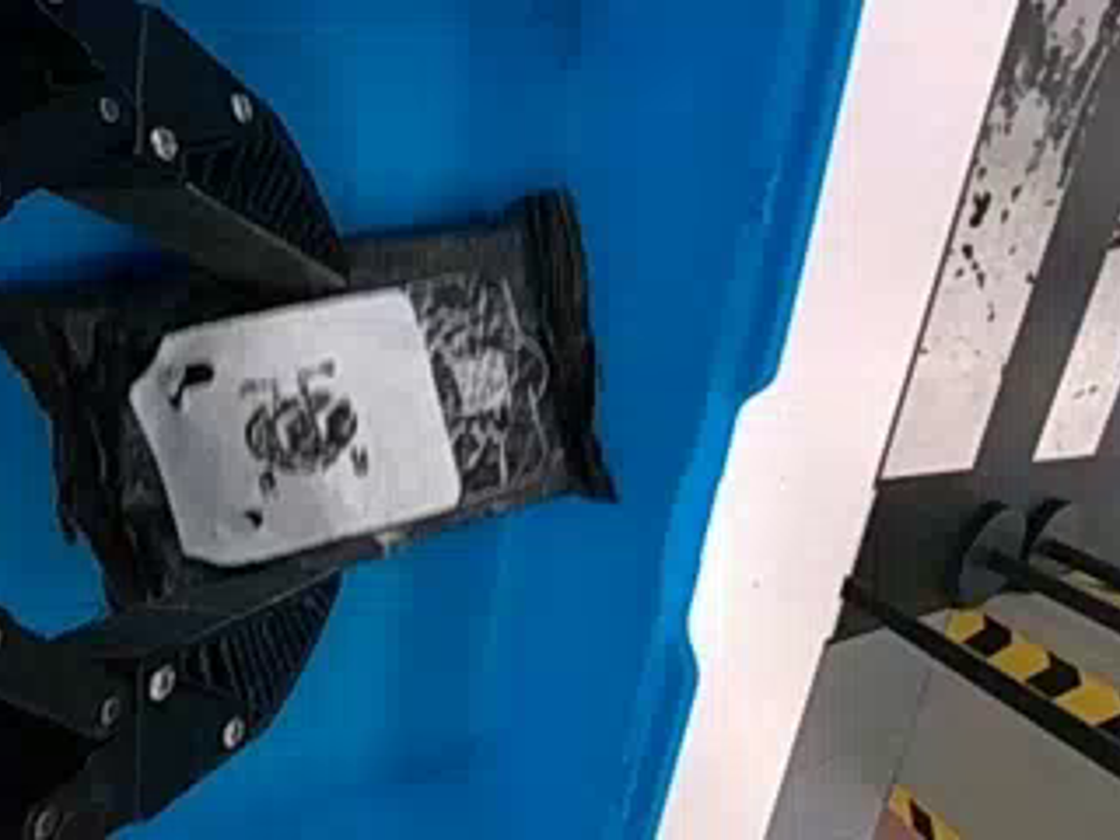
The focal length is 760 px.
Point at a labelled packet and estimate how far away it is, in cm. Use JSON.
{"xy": [288, 428], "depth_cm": 17.6}
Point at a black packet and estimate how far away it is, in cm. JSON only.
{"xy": [495, 278], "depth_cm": 20.3}
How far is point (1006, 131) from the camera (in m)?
1.596
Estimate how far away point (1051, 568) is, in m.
2.399
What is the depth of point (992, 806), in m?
2.132
